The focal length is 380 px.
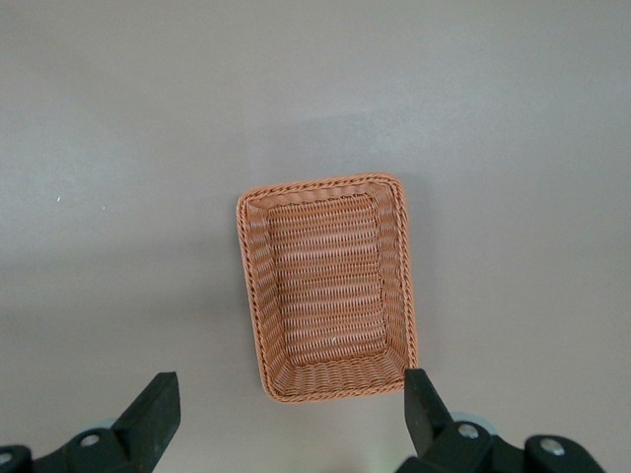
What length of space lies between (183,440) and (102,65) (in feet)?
2.014

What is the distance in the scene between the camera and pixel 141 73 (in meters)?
0.554

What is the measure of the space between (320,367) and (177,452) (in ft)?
0.983

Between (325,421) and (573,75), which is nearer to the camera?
(573,75)

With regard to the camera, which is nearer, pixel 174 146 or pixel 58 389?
pixel 174 146

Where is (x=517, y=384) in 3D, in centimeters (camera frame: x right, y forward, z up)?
(32.7, 62.0, -24.1)

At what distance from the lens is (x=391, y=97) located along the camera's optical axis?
55.2cm

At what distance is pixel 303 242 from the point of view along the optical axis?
1.924ft

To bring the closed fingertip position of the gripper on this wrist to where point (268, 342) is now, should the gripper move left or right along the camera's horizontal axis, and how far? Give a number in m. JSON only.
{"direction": "left", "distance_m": 0.062}

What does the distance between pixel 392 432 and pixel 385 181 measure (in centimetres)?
41.8

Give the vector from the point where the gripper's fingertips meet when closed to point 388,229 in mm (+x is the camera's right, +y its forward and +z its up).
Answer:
(114, 393, 73)

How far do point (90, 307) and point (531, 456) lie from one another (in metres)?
0.669

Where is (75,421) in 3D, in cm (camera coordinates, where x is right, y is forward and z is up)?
(-41.4, 64.5, -31.3)

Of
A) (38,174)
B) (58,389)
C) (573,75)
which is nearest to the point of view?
(573,75)

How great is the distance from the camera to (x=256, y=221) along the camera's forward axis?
56.0cm

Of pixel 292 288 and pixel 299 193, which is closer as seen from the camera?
pixel 299 193

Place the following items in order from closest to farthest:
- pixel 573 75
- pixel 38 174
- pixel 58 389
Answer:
pixel 573 75 < pixel 38 174 < pixel 58 389

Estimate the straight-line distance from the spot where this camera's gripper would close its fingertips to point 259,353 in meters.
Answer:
0.408

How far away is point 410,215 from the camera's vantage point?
1.895 ft

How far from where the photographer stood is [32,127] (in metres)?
0.570

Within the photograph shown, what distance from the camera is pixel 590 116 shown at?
0.550 meters

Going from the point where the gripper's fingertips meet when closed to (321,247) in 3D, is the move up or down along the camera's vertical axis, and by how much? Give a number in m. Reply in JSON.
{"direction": "up", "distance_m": 0.045}

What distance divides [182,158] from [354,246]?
0.957ft

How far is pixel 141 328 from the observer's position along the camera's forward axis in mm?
616

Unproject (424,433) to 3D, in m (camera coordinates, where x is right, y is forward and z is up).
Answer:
(0.034, 0.122, -0.063)

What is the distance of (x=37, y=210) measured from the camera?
1.931ft

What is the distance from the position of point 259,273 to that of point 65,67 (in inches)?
16.40
